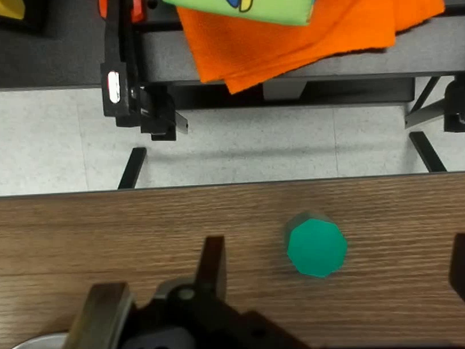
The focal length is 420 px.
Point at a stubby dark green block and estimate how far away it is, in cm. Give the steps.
Pixel: (314, 237)
Opposite edges: (290, 259), (339, 229)
Size in pixels = √((339 - 290)² + (259 - 229)²) = 57 px
Actual size ≈ 3.9 cm
Depth = focal length × actual size / size in pixels = 420 × 3.9 / 57 = 28.7 cm
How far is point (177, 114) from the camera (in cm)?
41.0
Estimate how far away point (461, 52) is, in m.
0.300
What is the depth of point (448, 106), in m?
0.362
